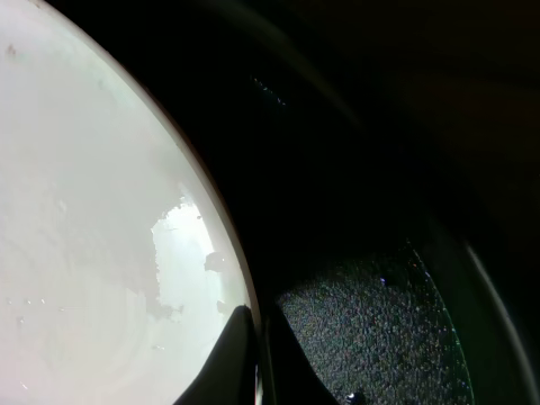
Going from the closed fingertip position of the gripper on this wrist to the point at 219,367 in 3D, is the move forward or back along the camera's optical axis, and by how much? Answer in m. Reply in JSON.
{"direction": "back", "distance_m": 0.032}

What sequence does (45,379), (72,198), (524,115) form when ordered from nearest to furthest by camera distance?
(524,115), (72,198), (45,379)

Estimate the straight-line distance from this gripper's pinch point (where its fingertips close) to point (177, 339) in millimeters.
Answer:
36

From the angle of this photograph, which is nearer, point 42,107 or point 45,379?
point 42,107

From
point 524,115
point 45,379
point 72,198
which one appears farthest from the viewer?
point 45,379

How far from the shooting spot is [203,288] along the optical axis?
109 millimetres

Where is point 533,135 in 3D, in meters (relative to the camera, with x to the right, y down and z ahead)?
(0.060, -0.015, 0.085)

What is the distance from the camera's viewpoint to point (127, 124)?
0.317ft

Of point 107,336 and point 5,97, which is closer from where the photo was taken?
point 5,97

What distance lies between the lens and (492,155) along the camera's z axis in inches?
3.46

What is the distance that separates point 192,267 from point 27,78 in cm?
7.1

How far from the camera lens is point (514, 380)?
4.07 inches

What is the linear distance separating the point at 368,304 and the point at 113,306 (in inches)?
3.22

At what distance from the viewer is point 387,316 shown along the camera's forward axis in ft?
0.34

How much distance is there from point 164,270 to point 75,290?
3.7 centimetres

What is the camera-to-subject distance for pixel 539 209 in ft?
0.30

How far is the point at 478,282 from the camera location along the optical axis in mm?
97

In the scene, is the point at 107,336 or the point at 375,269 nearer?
the point at 375,269

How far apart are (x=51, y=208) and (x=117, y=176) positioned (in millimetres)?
29

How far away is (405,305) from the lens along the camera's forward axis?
0.10 metres

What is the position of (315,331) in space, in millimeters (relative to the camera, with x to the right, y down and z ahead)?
(13, 38, 109)

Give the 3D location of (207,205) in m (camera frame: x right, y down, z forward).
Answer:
(-0.017, 0.001, 0.099)

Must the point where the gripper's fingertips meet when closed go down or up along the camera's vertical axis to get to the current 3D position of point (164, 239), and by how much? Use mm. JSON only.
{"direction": "up", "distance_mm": 24}

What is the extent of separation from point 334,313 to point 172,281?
0.05 metres

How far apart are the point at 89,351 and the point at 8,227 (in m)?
0.05

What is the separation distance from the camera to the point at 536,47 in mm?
79

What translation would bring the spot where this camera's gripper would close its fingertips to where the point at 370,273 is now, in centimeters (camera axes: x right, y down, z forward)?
(3.2, -1.5, 0.6)
